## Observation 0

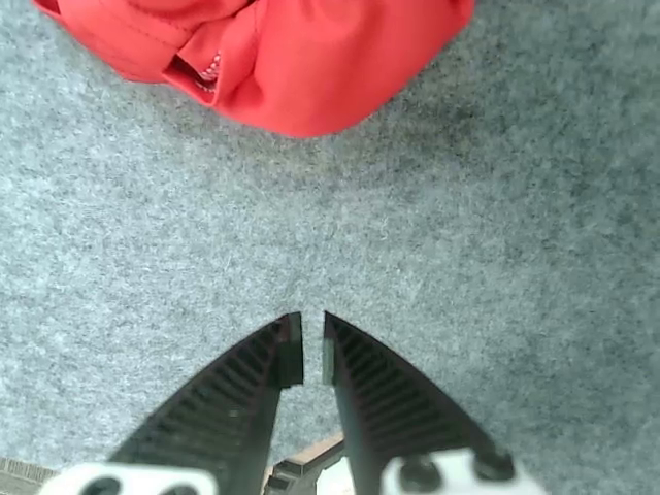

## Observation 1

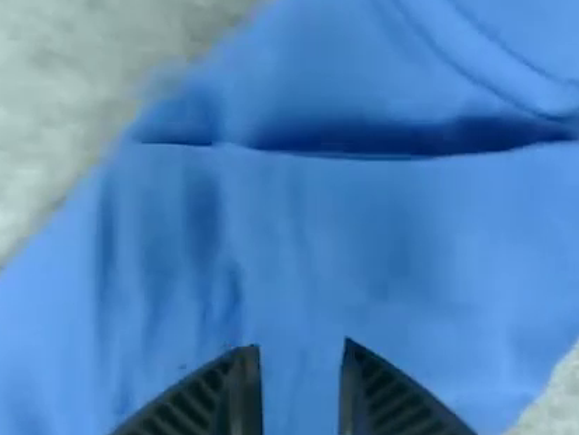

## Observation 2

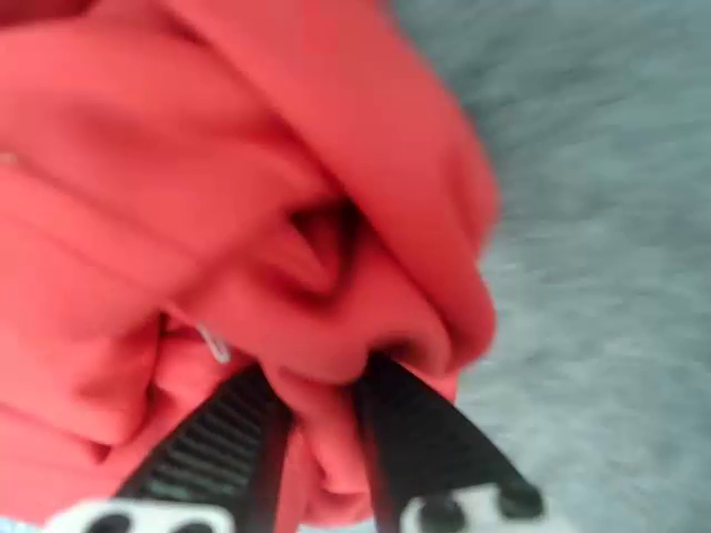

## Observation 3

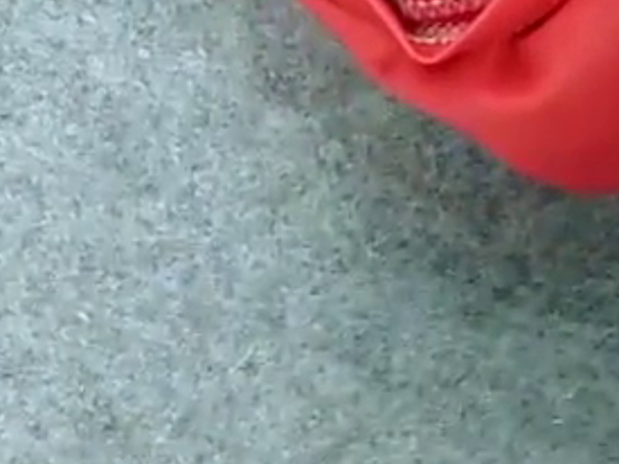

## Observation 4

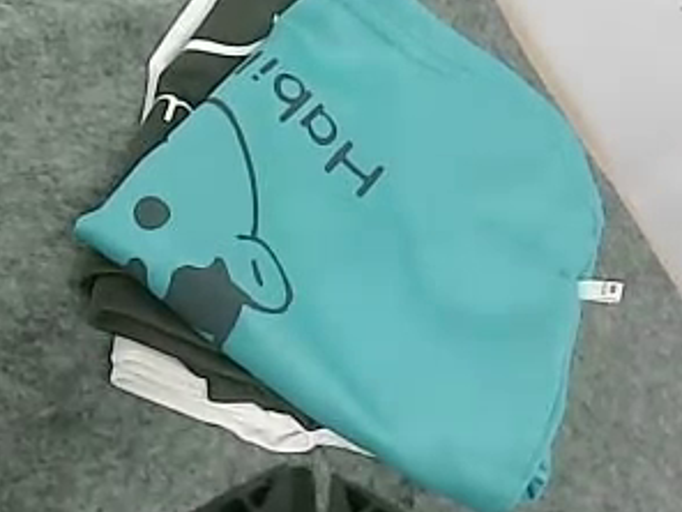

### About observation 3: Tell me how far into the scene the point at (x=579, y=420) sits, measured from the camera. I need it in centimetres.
Close to 23.1 cm.

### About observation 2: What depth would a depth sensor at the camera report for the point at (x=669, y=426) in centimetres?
That's 16.6 cm.

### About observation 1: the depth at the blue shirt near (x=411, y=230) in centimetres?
14.9 cm.

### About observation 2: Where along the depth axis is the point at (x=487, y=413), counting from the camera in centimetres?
The depth is 16.0 cm.

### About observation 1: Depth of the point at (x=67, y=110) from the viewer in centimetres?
It's about 15.9 cm away.

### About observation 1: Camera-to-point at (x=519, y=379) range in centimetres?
Roughly 15.1 cm from the viewpoint.

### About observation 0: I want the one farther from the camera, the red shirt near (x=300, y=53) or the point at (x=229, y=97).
That's the point at (x=229, y=97).

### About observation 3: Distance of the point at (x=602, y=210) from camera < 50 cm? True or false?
true

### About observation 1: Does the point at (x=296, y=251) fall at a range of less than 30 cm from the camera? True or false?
true

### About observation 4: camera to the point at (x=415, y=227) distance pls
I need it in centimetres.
Maybe 32.9 cm.

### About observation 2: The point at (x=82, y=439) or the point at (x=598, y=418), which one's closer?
The nearer one is the point at (x=82, y=439).

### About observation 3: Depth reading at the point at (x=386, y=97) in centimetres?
It's 22.0 cm away.

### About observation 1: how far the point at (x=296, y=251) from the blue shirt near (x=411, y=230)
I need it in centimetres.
I get 2.8 cm.

